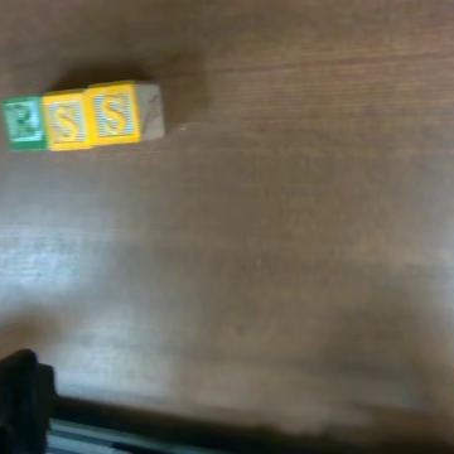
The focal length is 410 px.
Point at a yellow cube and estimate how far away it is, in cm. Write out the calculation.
Position in the image: (68, 112)
Opposite edges: (65, 90), (71, 149)
Size in pixels = √((71 − 65)² + (149 − 90)²) = 59 px
True size ≈ 3.2 cm
Distance from the camera = focal length × true size ÷ size in pixels = 410 × 3.2 ÷ 59 = 22.2 cm
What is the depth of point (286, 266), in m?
0.25
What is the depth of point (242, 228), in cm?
25.3
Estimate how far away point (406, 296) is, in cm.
23.6
